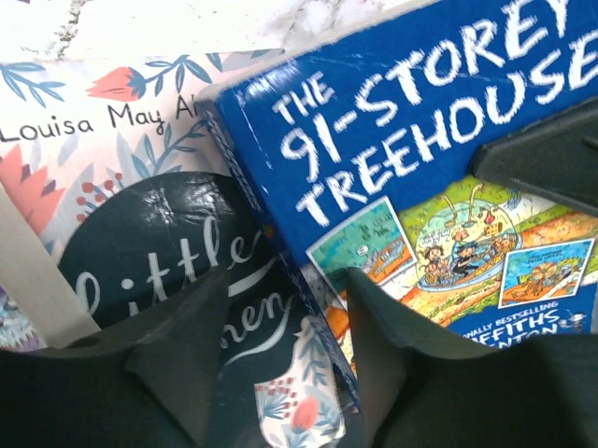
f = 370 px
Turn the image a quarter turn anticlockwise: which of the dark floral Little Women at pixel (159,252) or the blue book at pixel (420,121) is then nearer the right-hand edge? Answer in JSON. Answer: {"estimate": "the dark floral Little Women"}
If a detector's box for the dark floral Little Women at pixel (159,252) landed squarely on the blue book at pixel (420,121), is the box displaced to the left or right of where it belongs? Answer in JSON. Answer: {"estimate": "right"}
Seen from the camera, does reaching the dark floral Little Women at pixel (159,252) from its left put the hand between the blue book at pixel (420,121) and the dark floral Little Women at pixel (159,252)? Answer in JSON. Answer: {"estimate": "no"}
